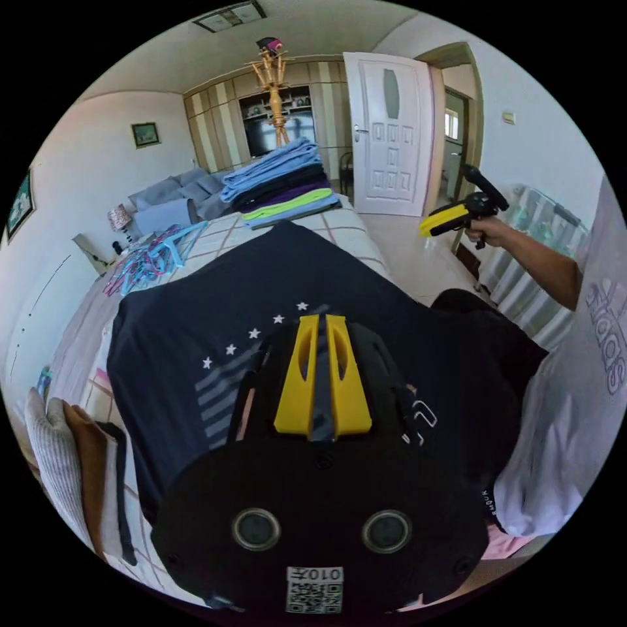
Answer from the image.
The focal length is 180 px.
Tell me the distance from the viewpoint to the surface at x=469, y=266.
1) 1.93 metres
2) 1.30 metres
3) 4.23 metres
4) 2.85 metres
2
I want to know how far the surface at x=298, y=169 is from the camera.
1) 0.29 metres
2) 0.15 metres
3) 0.57 metres
3
What depth would a depth sensor at the camera report for the surface at x=241, y=253?
1) 0.56 metres
2) 0.29 metres
1
How far does the surface at x=416, y=238 sit from the surface at x=469, y=266?
1) 0.37 metres
2) 0.73 metres
2
Which one is less deep in the scene, the surface at x=374, y=300 or the surface at x=435, y=185?
1) the surface at x=435, y=185
2) the surface at x=374, y=300
2
Give an estimate of the distance between the surface at x=374, y=300 and the surface at x=298, y=169.
1) 0.19 metres
2) 0.41 metres
3) 0.28 metres
4) 0.61 metres
4
How far is the surface at x=416, y=238 from me, looking through this camera?
1) 0.83 metres
2) 1.81 metres
2
